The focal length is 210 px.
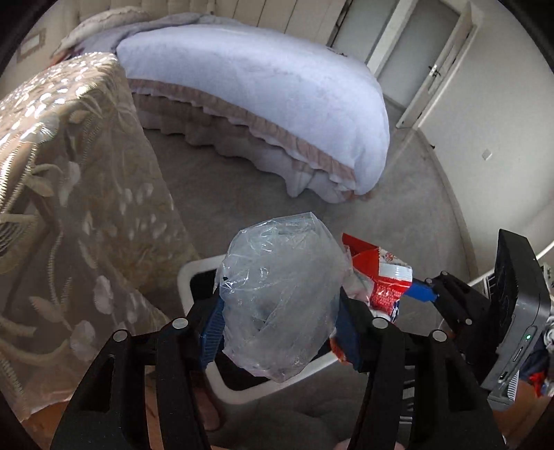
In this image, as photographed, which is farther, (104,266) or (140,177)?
(140,177)

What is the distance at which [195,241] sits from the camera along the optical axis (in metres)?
0.620

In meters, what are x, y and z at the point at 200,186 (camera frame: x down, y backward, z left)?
(-0.168, -0.733, 0.282)

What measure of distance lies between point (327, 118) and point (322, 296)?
57.5 cm

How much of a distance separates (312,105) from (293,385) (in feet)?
2.541

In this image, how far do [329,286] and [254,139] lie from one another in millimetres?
709

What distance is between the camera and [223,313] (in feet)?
0.319

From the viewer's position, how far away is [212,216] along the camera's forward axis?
0.683 meters

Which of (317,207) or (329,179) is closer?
(329,179)

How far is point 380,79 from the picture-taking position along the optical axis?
2.479 metres

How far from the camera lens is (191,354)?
0.064 metres

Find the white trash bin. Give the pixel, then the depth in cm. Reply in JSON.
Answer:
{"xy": [188, 277], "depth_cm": 27.3}

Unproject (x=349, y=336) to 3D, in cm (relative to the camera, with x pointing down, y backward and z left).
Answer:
(4.3, -7.7, -3.0)

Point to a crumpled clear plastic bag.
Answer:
(280,297)

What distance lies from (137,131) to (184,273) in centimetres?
19.4

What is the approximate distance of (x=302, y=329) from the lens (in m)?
0.094

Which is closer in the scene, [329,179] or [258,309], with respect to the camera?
[258,309]

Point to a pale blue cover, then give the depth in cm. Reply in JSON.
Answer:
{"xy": [269, 97], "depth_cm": 55.3}

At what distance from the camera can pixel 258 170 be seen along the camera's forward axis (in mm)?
850

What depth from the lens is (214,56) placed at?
0.496 metres

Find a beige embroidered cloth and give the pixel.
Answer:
(69, 194)
